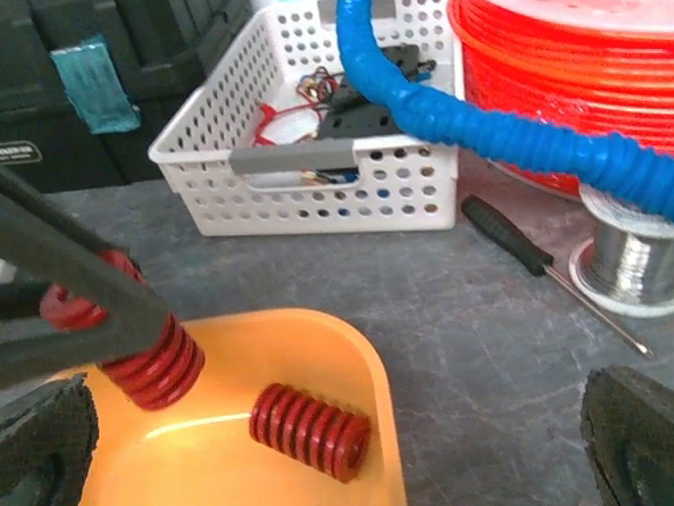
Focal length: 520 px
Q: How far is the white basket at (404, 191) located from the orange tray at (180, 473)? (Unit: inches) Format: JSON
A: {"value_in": 8.1}
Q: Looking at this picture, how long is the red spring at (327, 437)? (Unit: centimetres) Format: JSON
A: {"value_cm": 5.5}
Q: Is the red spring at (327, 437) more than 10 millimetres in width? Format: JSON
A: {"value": true}
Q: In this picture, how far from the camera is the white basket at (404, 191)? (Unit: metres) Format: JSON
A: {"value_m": 0.332}
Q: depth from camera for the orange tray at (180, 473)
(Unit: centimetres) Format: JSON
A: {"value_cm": 25.1}
